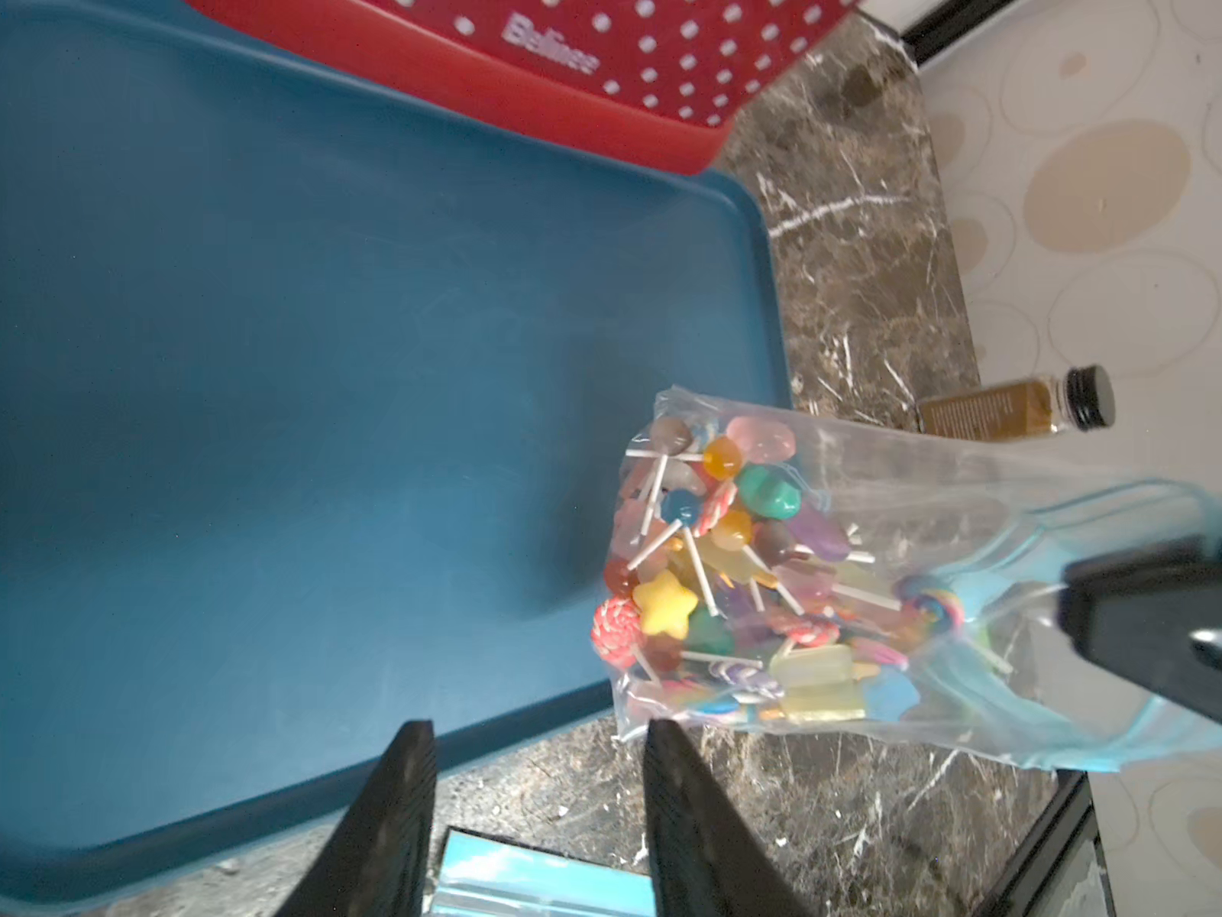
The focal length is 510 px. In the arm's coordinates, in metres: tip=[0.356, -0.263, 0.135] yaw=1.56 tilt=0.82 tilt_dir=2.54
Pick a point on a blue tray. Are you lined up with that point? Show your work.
Blue tray: at (303, 329)
Going straight down, the gripper lands at: (383, 654)
Error right in the image ≈ -0.036 m
Error up in the image ≈ 0.112 m
Image right, in the arm's axes = (cos(yaw), sin(yaw)) = (cos(1.56), sin(1.56)) = (0.011, 1.000)
Image up, in the arm's axes = (-sin(yaw), cos(yaw)) = (-1.000, 0.011)
Move = error right × image right + error up × image up = -0.036 × (0.011, 1.000) + 0.112 × (-1.000, 0.011) = (-0.112, -0.035) m
Goal = tip + move = (0.356, -0.263) + (-0.112, -0.035) = (0.244, -0.298) m
Distance to move = √((-0.112)² + (-0.035)²) = 0.117 m
Lined up (within 0.02 m)? 0.117 ≥ 0.02, so no
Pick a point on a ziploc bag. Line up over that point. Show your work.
Ziploc bag: at (838, 565)
Going straight down, the gripper lands at: (383, 654)
Error right in the image ≈ 0.105 m
Error up in the image ≈ 0.030 m
Image right, in the arm's axes = (cos(yaw), sin(yaw)) = (cos(1.56), sin(1.56)) = (0.011, 1.000)
Image up, in the arm's axes = (-sin(yaw), cos(yaw)) = (-1.000, 0.011)
Move = error right × image right + error up × image up = 0.105 × (0.011, 1.000) + 0.030 × (-1.000, 0.011) = (-0.029, 0.105) m
Goal = tip + move = (0.356, -0.263) + (-0.029, 0.105) = (0.327, -0.158) m
Distance to move = √((-0.029)² + 0.105²) = 0.109 m
Lined up already (within 0.02 m)? 0.109 ≥ 0.02, so no
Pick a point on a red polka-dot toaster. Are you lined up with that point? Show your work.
Red polka-dot toaster: at (629, 81)
Going straight down, the gripper lands at: (383, 654)
Error right in the image ≈ 0.084 m
Error up in the image ≈ 0.230 m
Image right, in the arm's axes = (cos(yaw), sin(yaw)) = (cos(1.56), sin(1.56)) = (0.011, 1.000)
Image up, in the arm's axes = (-sin(yaw), cos(yaw)) = (-1.000, 0.011)
Move = error right × image right + error up × image up = 0.084 × (0.011, 1.000) + 0.230 × (-1.000, 0.011) = (-0.229, 0.087) m
Goal = tip + move = (0.356, -0.263) + (-0.229, 0.087) = (0.127, -0.176) m
Distance to move = √((-0.229)² + 0.087²) = 0.245 m
Lined up (within 0.02 m)? 0.245 ≥ 0.02, so no
